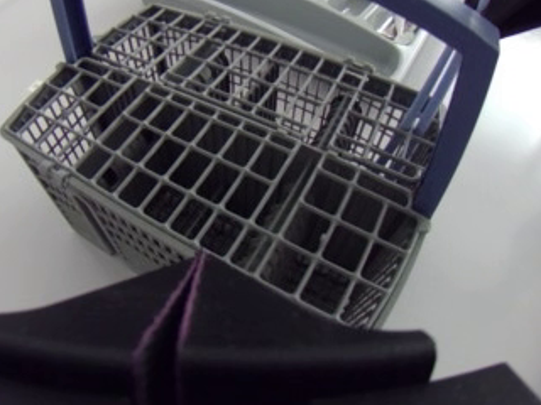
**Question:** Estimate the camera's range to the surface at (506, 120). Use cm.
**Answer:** Roughly 38.0 centimeters from the viewpoint.

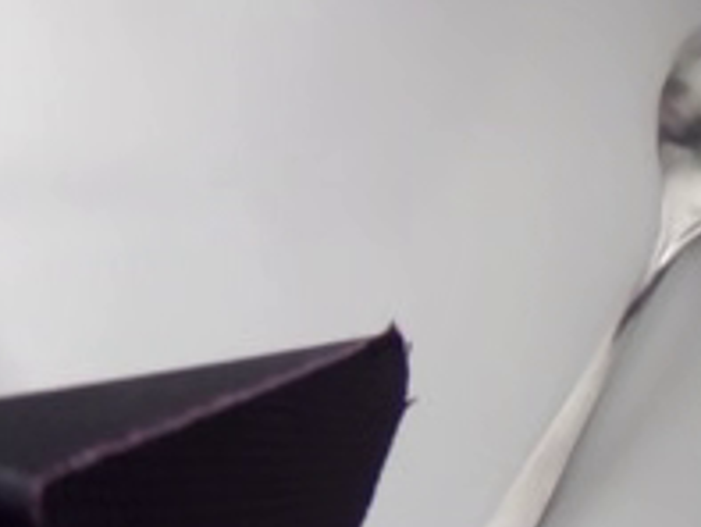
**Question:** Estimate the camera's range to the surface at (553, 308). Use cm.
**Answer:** Roughly 15.3 centimeters from the viewpoint.

